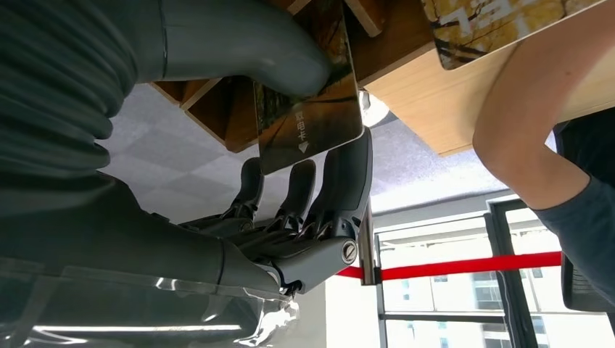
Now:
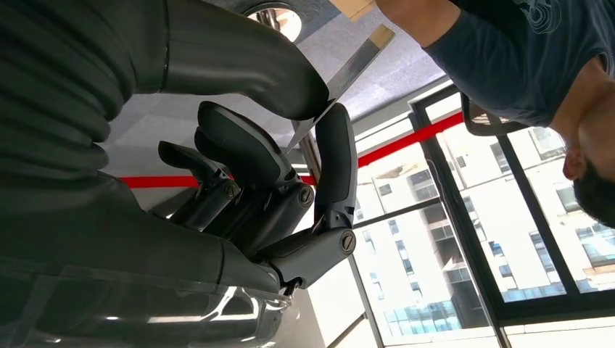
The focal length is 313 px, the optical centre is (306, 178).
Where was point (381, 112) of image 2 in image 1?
[454, 203]
